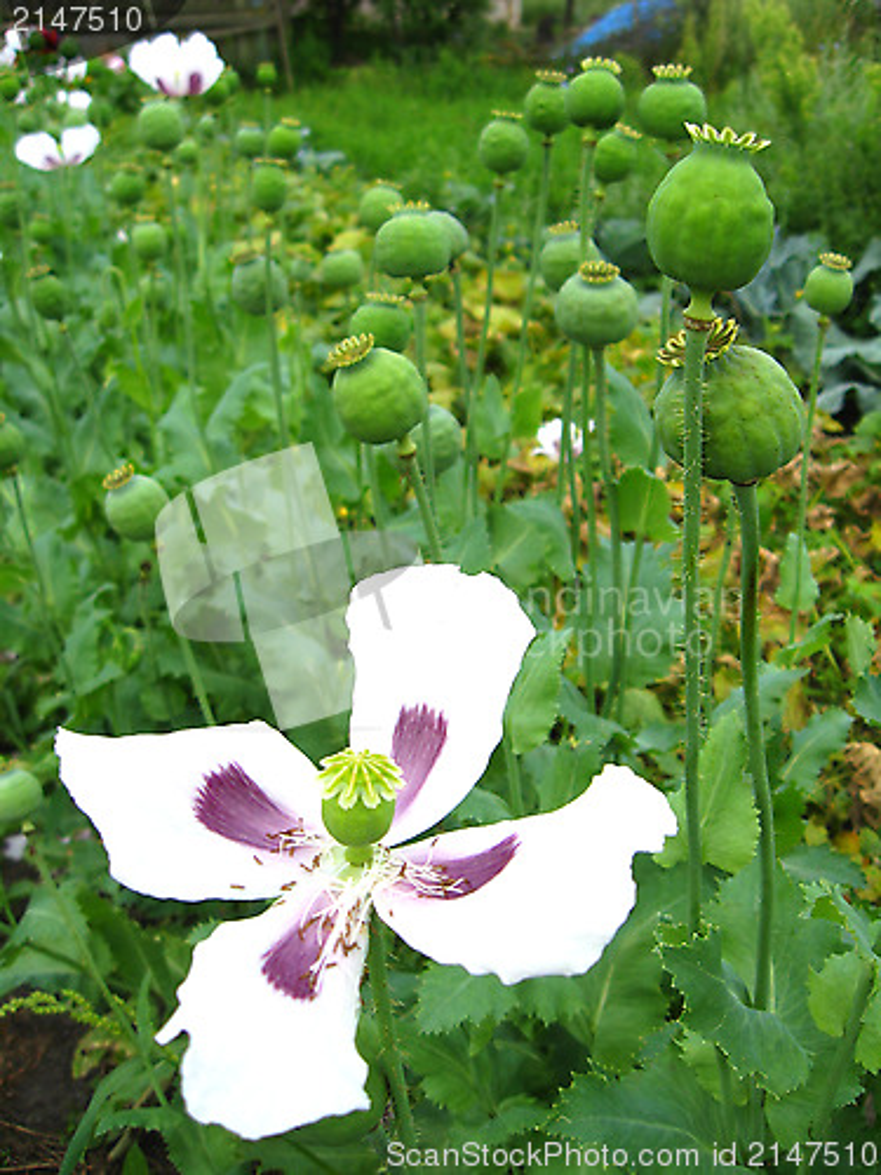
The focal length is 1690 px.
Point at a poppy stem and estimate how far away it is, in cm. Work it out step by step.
Location: (391, 1035)
Edge pixels: (374, 920), (407, 1145)
Span in the image = √((407 − 374)² + (1145 − 920)²) = 227 px
True span ≈ 5.8 cm
Distance from the camera = focal length × true span ÷ span in the image = 1690 × 5.8 ÷ 227 = 43.2 cm
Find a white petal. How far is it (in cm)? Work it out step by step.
Location: (541, 884)
Edge pixels: (419, 950), (673, 814)
Span in the image = √((673 − 419)² + (950 − 814)²) = 288 px
True span ≈ 6.5 cm
Distance from the camera = focal length × true span ÷ span in the image = 1690 × 6.5 ÷ 288 = 38.1 cm
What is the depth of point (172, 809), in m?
0.427
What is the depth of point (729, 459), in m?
0.385
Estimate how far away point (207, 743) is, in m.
0.441
